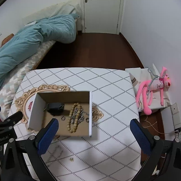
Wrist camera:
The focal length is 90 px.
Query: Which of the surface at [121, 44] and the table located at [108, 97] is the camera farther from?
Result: surface at [121, 44]
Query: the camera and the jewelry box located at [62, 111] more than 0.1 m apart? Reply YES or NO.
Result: YES
